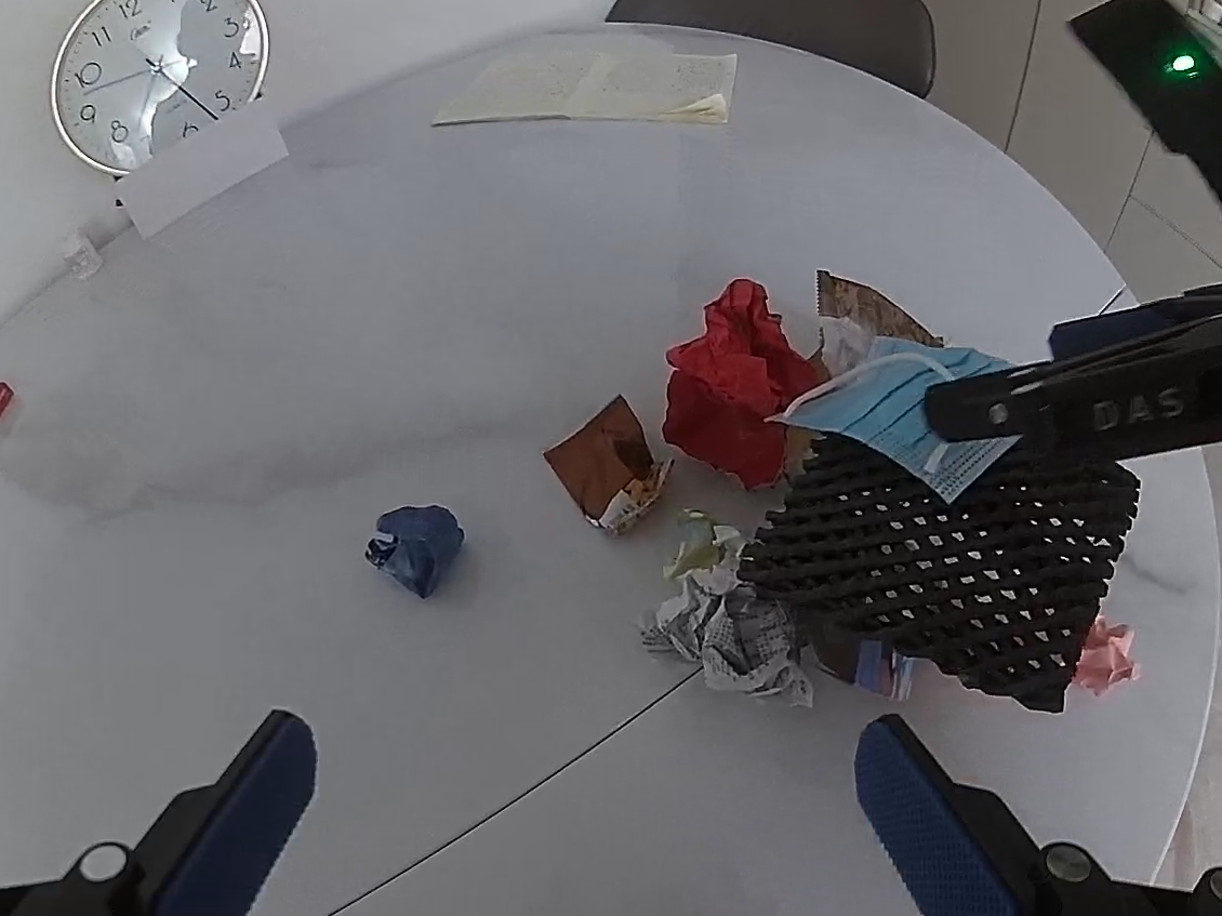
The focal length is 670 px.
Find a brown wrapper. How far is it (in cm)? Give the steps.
Pixel: (609, 474)
Endpoints: (571, 498), (648, 445)
Size in pixels = sqrt((648 - 571)^2 + (498 - 445)^2) = 93 px
Real size: about 4.6 cm
Distance = focal length * real size / size in pixels = 670 * 4.6 / 93 = 33.1 cm
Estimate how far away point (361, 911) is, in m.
0.242
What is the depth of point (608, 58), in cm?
64.2
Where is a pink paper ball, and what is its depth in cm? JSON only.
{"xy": [1106, 658], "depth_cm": 23.7}
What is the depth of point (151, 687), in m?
0.303
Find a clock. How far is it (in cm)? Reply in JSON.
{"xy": [158, 66], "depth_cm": 46.7}
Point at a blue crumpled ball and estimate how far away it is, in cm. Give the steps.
Pixel: (417, 549)
Endpoints: (377, 520), (452, 565)
Size in pixels = sqrt((452 - 377)^2 + (565 - 520)^2) = 87 px
Real size: about 4.1 cm
Distance = focal length * real size / size in pixels = 670 * 4.1 / 87 = 31.6 cm
